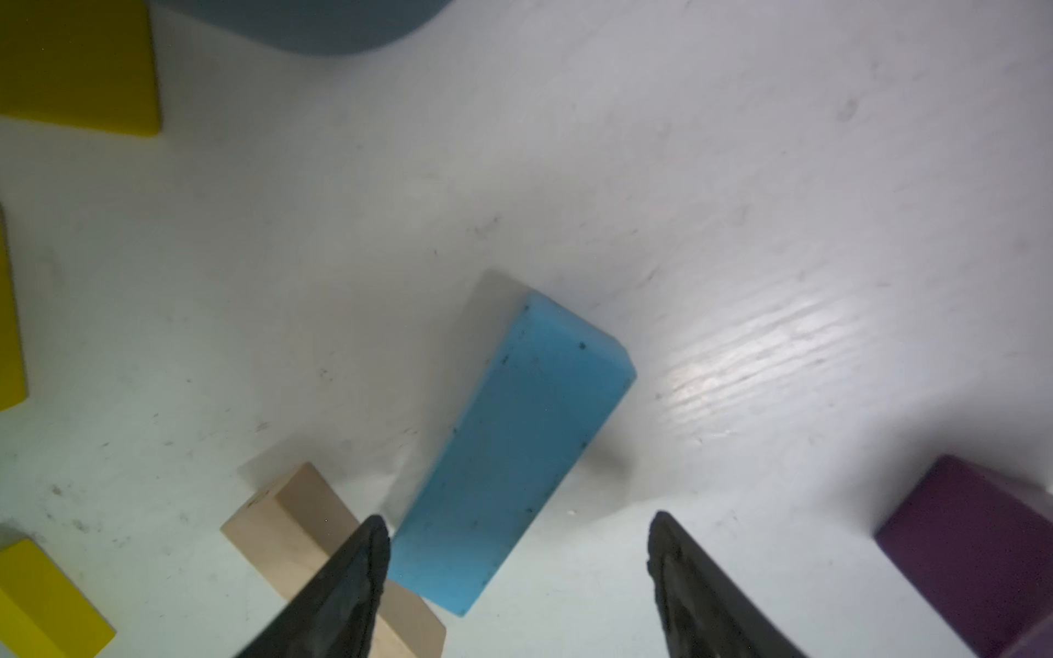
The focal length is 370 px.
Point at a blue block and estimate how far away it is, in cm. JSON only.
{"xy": [561, 373], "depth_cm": 8.0}
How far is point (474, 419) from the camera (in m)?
0.086
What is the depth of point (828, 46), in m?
0.067
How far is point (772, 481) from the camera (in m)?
0.097
